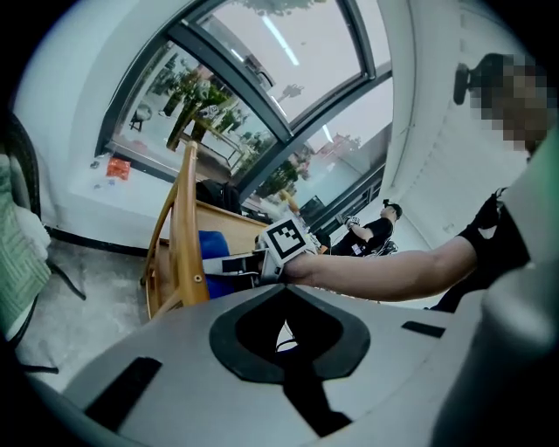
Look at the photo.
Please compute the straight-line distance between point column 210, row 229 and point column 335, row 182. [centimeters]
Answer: 182.3 cm.
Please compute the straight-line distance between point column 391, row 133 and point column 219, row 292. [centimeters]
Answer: 197.4 cm.
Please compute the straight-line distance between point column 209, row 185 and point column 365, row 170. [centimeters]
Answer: 228.0 cm.
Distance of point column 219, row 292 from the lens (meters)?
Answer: 0.193 m.
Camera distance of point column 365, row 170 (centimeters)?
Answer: 191.2 cm.
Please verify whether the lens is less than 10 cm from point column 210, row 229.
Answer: No.
